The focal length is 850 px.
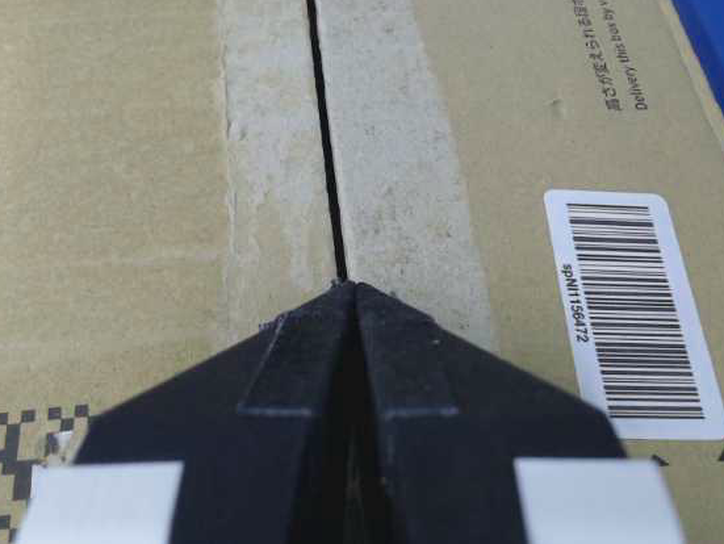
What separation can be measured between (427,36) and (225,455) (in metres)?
0.129

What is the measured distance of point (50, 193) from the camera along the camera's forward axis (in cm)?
16.3

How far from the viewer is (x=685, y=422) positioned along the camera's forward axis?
0.148 meters

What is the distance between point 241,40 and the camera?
0.186 m

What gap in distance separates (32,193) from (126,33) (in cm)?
4.5

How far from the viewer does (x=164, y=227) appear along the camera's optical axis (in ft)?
0.524

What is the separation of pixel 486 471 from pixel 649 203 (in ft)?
0.347

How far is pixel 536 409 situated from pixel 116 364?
7.8cm

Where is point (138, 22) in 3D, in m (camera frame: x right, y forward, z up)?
(-0.049, 0.187, 0.055)

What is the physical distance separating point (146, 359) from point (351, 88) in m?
0.073

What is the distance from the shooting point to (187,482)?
8.2 centimetres

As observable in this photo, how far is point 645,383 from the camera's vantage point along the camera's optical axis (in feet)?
0.496

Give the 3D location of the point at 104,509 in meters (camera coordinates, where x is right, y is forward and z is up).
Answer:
(-0.024, 0.079, -0.022)

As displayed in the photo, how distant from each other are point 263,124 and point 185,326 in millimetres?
48

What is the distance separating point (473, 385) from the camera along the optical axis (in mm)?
104

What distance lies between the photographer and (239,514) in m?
0.079

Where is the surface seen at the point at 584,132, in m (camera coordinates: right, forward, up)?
(0.047, 0.180, 0.029)

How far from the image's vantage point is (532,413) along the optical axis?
0.095 meters
